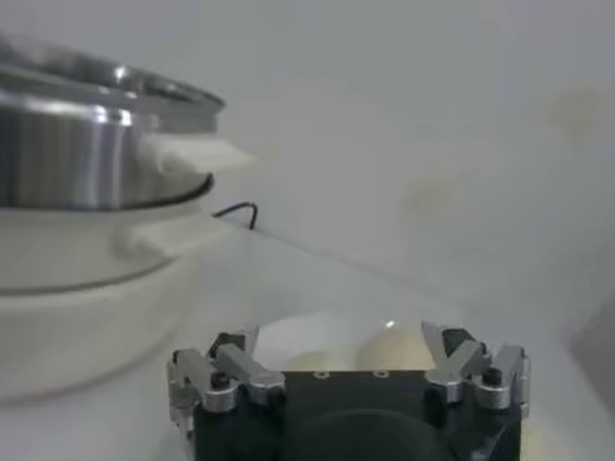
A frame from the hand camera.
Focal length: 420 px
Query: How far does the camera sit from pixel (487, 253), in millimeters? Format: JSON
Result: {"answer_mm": 623}
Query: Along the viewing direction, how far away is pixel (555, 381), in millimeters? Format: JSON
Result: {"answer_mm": 494}
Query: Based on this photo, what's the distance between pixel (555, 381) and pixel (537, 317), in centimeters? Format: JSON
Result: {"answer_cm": 15.2}
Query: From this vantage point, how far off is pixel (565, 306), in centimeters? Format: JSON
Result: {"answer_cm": 61.3}
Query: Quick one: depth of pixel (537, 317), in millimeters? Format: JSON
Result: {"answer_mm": 628}
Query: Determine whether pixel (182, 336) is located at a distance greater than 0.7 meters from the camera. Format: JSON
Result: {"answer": false}
